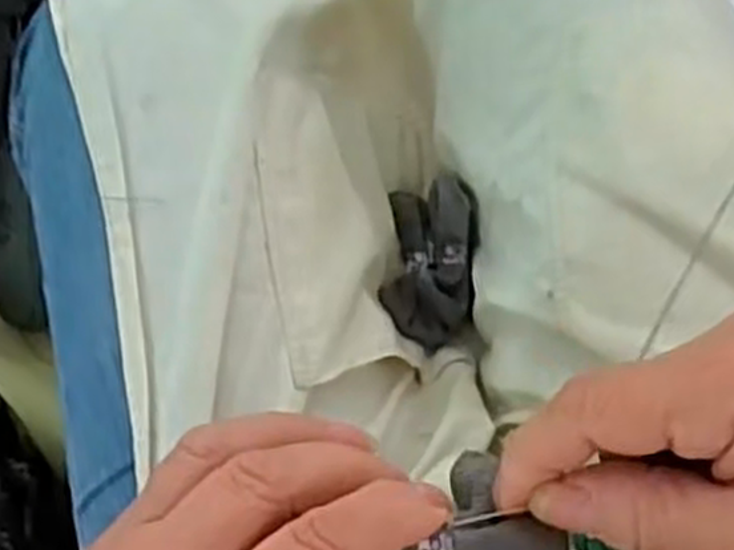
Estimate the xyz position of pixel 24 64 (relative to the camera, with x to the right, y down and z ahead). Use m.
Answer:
(-0.147, -0.090, 0.470)

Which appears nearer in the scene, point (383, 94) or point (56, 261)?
point (56, 261)

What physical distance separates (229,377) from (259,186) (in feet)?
0.278

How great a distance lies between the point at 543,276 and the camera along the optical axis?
42.7cm

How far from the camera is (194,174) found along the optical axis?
1.411 feet

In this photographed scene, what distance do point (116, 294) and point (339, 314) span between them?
91 millimetres

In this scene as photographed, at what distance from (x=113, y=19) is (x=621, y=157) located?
0.703 feet

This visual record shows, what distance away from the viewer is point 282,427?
282 mm

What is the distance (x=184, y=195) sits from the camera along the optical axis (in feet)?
1.406

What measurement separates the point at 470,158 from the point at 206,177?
0.402 feet

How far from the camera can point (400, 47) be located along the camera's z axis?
21.69 inches

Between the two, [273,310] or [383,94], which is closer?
[273,310]

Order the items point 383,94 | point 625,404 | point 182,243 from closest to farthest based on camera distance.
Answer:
1. point 625,404
2. point 182,243
3. point 383,94

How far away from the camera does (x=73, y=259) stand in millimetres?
442

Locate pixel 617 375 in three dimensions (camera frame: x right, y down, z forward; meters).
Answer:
(0.064, 0.026, 0.262)

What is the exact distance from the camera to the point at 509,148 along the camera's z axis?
1.469ft

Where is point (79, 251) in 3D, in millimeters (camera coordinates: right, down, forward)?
(-117, -9, 439)

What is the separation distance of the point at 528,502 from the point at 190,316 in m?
0.183

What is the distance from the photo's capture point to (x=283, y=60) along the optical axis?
47.7 cm

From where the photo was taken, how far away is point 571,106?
1.393 feet

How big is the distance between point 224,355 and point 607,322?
0.151 m

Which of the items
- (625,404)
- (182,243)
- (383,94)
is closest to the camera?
(625,404)
